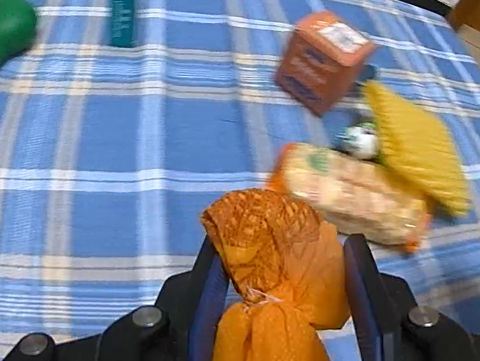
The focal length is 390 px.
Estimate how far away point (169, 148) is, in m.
0.21
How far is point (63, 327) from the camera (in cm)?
13.4
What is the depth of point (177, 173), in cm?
20.3
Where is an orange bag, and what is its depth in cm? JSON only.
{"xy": [279, 254], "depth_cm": 10.8}
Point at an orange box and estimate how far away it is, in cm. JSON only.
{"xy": [325, 55], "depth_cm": 23.4}
